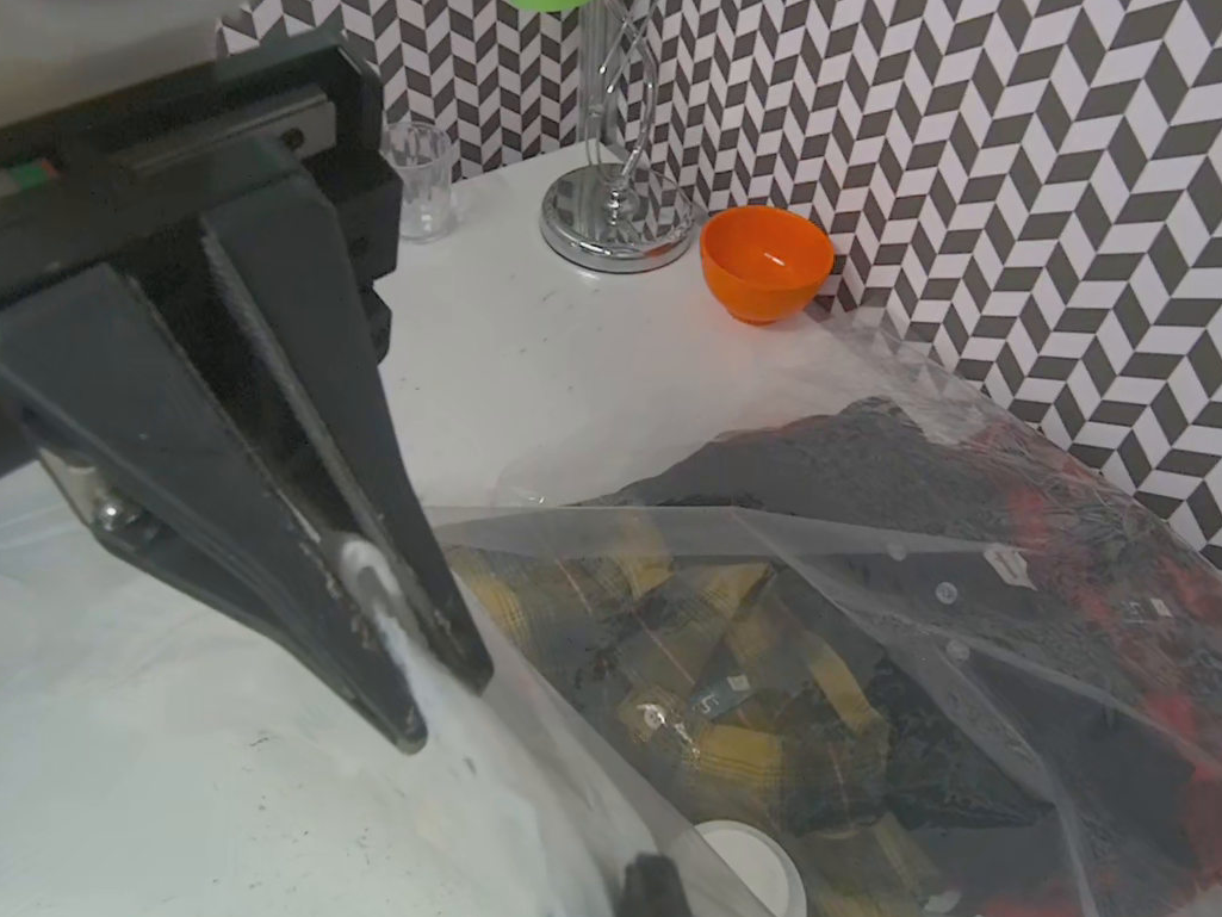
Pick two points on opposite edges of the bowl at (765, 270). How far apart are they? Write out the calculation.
True span: about 10.0 cm
Edges: (767, 206), (767, 324)
Span in pixels = 324 - 206 = 118 px
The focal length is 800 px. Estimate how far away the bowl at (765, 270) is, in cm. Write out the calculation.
Distance = focal length * true span / span in pixels = 800 * 10.0 / 118 = 67.8 cm
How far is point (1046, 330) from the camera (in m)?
0.523
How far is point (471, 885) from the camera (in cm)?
39.6
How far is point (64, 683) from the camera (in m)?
0.451
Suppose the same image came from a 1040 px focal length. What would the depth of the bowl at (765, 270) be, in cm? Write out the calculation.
Distance = focal length * true span / span in pixels = 1040 * 10.0 / 118 = 88.1 cm
